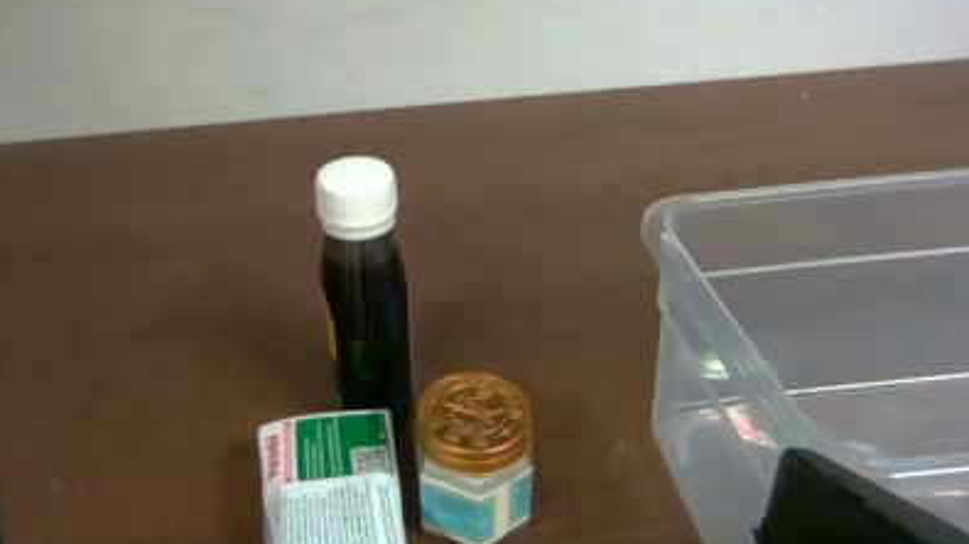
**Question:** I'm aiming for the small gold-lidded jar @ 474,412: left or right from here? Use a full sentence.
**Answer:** From the hand's current position, the small gold-lidded jar @ 474,412 is to the right.

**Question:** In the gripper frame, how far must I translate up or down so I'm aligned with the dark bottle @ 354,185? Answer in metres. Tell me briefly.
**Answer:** It's 0.044 m down in the gripper's frame.

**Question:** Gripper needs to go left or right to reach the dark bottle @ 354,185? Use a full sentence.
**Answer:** Horizontally, the dark bottle @ 354,185 is offset from the gripper to the left.

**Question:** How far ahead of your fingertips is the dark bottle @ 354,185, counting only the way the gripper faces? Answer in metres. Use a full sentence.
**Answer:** The dark bottle @ 354,185 lies ahead of the gripper tips, along the gripper axis, by 0.191 m.

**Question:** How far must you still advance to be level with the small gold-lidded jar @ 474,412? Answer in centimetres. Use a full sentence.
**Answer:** Looking down the gripper's axis, the fingertips are behind the small gold-lidded jar @ 474,412 by 14.3 cm.

